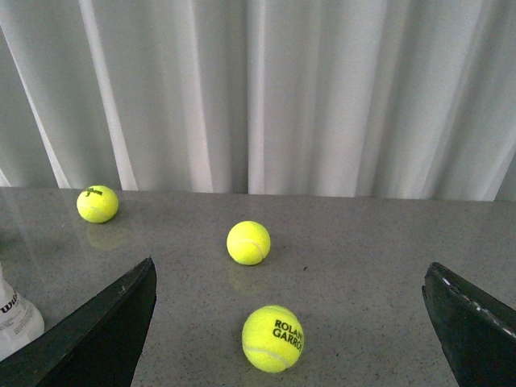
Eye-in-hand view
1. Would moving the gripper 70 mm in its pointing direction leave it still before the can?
Yes
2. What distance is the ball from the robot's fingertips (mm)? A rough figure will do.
254 mm
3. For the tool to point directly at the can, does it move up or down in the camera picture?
Down
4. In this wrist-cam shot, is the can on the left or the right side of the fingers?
Left
